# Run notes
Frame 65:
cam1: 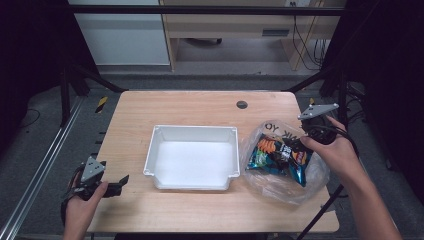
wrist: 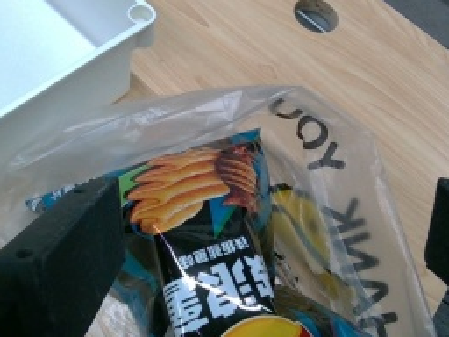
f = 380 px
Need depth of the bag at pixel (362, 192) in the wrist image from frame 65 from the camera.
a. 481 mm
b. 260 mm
b. 260 mm
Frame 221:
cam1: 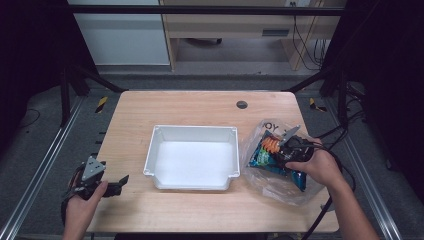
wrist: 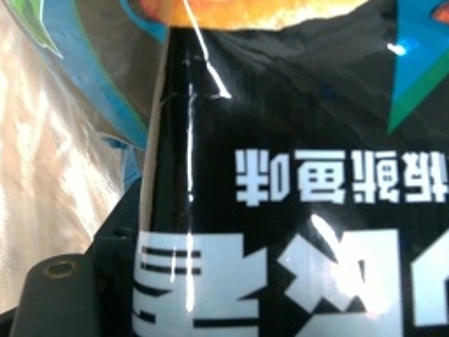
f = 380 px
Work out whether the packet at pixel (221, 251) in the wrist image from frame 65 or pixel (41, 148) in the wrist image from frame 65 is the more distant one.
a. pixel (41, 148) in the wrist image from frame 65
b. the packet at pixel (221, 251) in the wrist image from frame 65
a. pixel (41, 148) in the wrist image from frame 65
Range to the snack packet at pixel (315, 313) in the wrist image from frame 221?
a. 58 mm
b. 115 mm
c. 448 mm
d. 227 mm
a. 58 mm
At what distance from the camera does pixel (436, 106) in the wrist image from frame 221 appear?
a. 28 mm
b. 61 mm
b. 61 mm
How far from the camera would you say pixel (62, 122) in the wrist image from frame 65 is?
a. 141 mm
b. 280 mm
b. 280 mm
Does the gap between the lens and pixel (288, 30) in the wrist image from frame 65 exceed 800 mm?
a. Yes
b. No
b. No
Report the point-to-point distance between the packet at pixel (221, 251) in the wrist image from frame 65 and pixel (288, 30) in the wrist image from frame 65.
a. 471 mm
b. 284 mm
b. 284 mm
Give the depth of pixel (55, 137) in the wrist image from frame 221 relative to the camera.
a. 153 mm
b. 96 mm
a. 153 mm
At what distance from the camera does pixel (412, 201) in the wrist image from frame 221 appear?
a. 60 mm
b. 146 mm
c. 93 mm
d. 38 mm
a. 60 mm
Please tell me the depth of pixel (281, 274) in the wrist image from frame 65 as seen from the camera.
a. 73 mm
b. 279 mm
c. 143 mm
b. 279 mm
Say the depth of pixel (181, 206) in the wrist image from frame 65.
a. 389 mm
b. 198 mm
b. 198 mm
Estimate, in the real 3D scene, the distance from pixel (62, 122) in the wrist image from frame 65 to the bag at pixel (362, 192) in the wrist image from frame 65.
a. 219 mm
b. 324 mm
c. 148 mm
a. 219 mm
